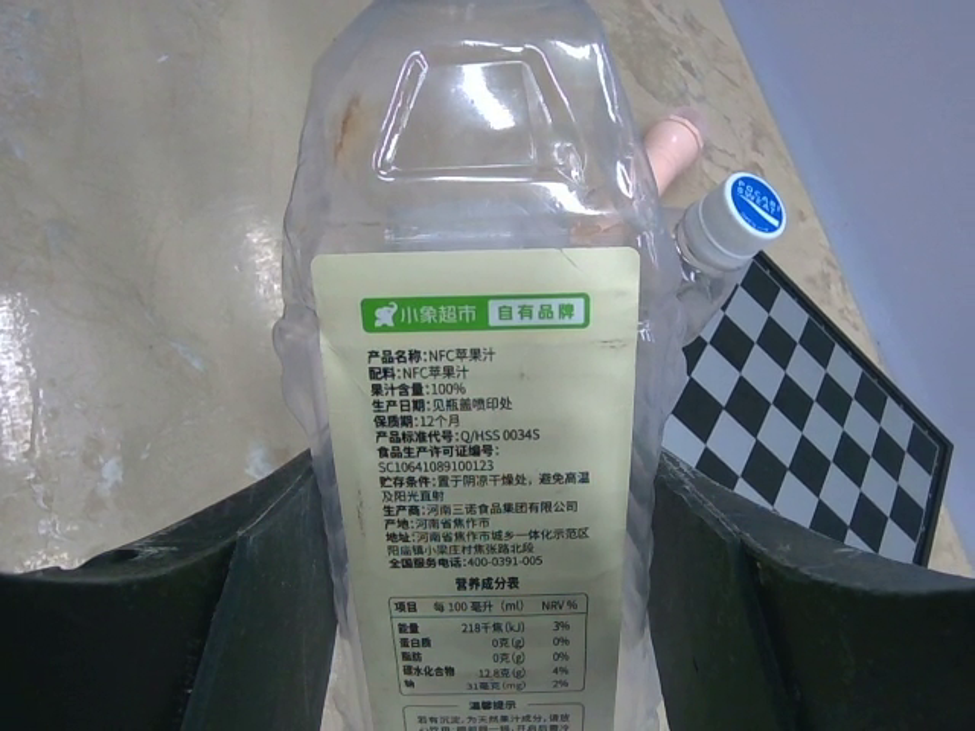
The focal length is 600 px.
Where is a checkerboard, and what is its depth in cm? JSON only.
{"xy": [786, 418], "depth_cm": 46.7}
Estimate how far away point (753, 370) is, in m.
0.468
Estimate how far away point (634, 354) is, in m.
0.095
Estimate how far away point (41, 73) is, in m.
0.334
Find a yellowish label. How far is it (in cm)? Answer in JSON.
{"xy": [482, 366], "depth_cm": 9.5}
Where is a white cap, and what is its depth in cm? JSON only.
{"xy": [739, 217], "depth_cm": 21.8}
